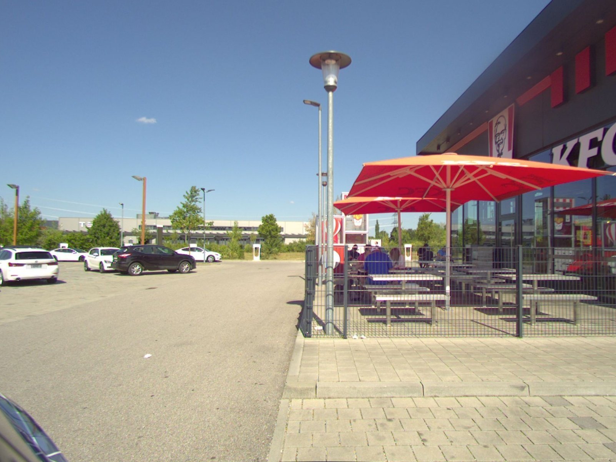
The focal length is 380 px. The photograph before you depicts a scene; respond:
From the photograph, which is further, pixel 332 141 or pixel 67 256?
pixel 67 256

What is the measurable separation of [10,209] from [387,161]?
1428 inches

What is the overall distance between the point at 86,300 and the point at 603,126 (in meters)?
14.1

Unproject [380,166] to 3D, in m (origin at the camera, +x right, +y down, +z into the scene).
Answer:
(1.29, -1.10, 6.72)

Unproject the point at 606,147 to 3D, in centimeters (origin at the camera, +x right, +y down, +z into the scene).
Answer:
(667, -182, 826)

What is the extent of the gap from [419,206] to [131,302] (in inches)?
377

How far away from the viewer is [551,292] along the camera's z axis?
10433mm

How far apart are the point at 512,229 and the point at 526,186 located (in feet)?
16.0

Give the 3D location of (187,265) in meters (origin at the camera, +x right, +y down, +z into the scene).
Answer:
(-6.80, 1.92, 22.20)

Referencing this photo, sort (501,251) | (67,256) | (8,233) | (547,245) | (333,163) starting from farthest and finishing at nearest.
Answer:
(67,256) → (8,233) → (547,245) → (501,251) → (333,163)

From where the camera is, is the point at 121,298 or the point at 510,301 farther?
the point at 121,298

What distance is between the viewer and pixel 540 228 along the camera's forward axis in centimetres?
1864

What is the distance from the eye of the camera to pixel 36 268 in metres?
15.5

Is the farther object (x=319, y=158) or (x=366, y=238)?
(x=366, y=238)

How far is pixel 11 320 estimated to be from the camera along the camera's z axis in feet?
28.3

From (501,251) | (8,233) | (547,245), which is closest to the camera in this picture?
(501,251)

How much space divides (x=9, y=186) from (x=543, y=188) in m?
35.3

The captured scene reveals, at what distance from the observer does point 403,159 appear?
20.5 ft

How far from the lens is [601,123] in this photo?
8.72 metres

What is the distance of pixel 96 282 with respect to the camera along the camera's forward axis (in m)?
17.4

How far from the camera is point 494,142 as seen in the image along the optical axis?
13.6 metres

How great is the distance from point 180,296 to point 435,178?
8.05 meters

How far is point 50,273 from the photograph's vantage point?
1578cm
